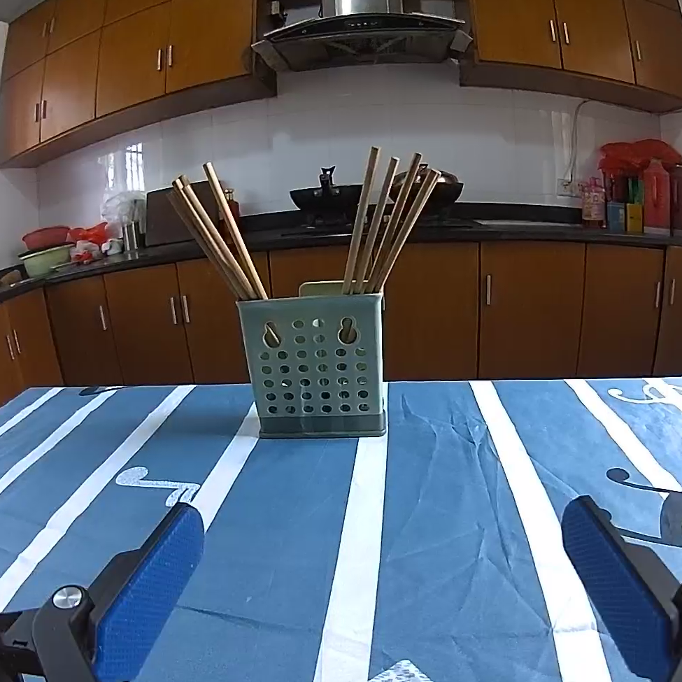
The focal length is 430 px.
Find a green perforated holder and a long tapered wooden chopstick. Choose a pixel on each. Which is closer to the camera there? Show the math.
Green perforated holder: pixel (313, 350), depth: about 39.1 cm
Long tapered wooden chopstick: pixel (363, 258), depth: about 35.1 cm
Comparison: 35.1 < 39.1
Closer to the camera: long tapered wooden chopstick
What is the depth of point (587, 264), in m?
1.460
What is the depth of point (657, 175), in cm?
146.0
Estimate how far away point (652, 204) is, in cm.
153.5
